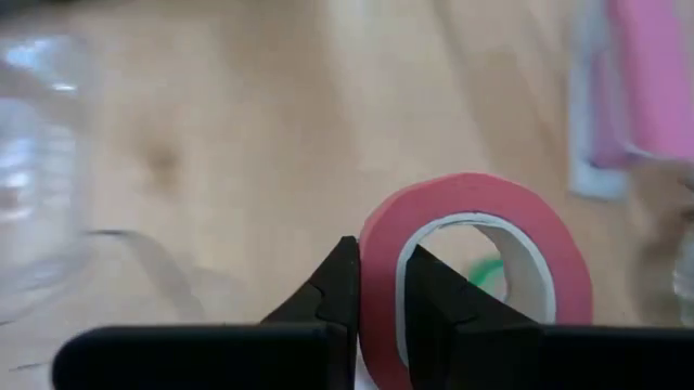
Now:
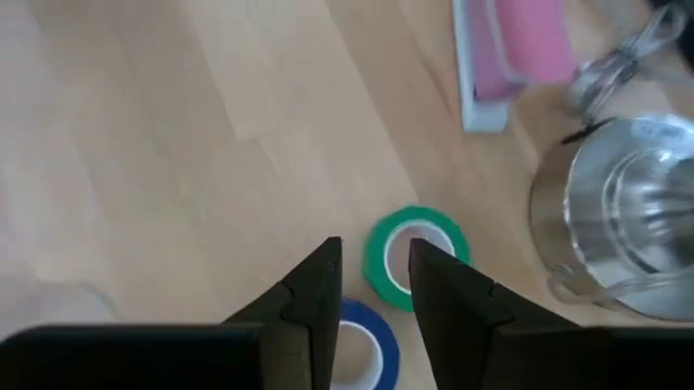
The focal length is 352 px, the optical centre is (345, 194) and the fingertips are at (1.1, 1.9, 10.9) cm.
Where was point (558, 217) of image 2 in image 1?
[671, 289]
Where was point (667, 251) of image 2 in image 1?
out of view
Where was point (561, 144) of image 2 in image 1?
[679, 215]
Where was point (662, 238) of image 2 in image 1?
out of view
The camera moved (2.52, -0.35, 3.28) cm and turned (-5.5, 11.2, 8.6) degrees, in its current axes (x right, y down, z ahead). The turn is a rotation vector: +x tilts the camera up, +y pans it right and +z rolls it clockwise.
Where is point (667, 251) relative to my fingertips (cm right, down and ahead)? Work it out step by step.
Same point in image 1: out of view, so can't triangulate
Depth ≈ 19.8 cm
Right of the camera ≈ 18.3 cm
Down from the camera ≈ 3.3 cm
From the fingertips = (right, down, depth) − fingertips = (18.3, 3.3, 19.8) − (1.1, 1.9, 10.9) = (17.2, 1.4, 8.9) cm
Between the fingers? no
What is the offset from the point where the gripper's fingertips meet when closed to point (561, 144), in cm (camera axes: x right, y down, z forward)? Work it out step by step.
Same point in image 1: (679, 215)
Lens distortion: small
With the camera's turn undone = (679, 215) rotated by (5.5, -11.2, -8.6) degrees = (566, 142)
Shift in x = 566 − 561 = 5 px, too small to triangulate
Depth ≈ 24.1 cm
Right of the camera = (x − centre x) × depth / focal length = (561 − 345) × 24.1 / 352 = 14.8 cm
Down from the camera = (y − centre y) × depth / focal length = (144 − 194) × 24.1 / 352 = -3.4 cm
From the fingertips = (right, down, depth) − fingertips = (14.8, -3.4, 24.1) − (1.1, 1.9, 10.9) = (13.7, -5.3, 13.2) cm
Between the fingers? no
